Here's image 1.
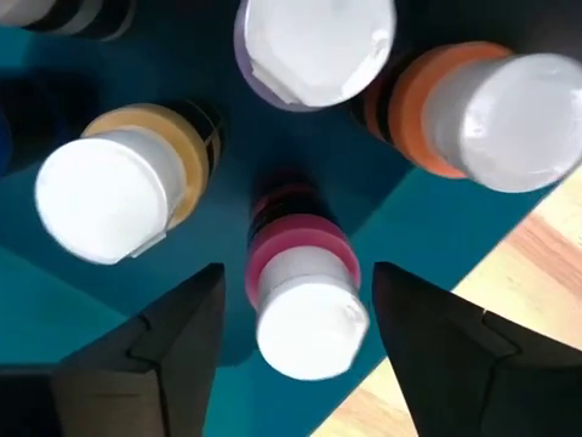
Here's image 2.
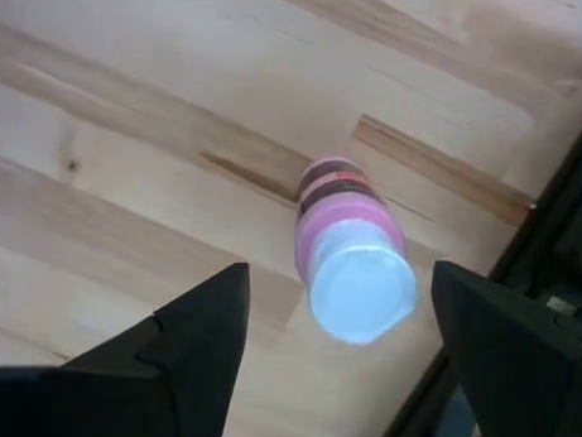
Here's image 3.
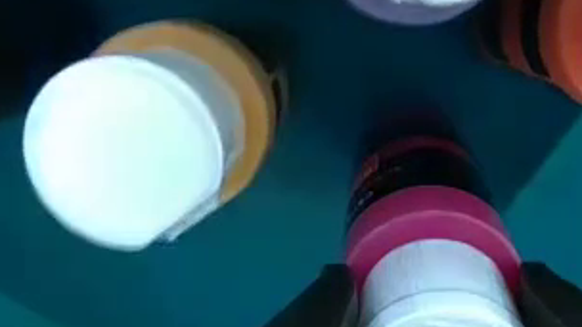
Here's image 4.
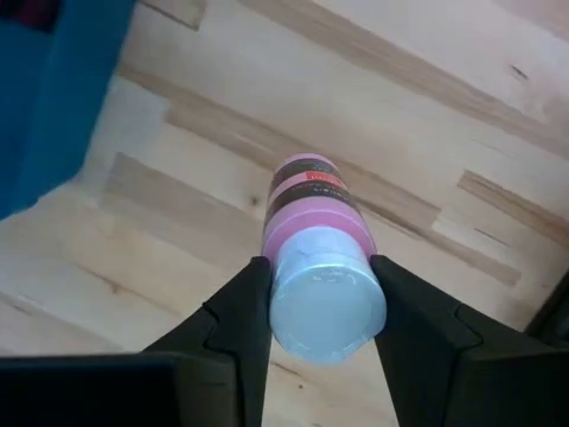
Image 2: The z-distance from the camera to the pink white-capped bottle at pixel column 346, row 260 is ten centimetres.
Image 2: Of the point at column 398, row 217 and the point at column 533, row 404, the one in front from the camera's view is the point at column 533, row 404.
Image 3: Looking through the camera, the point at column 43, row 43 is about sixteen centimetres away.
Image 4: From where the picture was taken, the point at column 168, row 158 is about twenty-five centimetres away.
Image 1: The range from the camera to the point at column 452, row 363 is seven centimetres.
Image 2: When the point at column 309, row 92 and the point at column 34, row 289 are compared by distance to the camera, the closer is the point at column 309, row 92.
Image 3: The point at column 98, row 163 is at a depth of nine centimetres.
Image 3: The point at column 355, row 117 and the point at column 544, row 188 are six centimetres apart.
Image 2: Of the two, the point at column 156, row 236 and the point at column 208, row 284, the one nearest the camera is the point at column 208, row 284.
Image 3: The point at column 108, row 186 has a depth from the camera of nine centimetres.
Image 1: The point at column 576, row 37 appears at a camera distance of eight centimetres.
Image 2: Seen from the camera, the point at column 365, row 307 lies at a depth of ten centimetres.
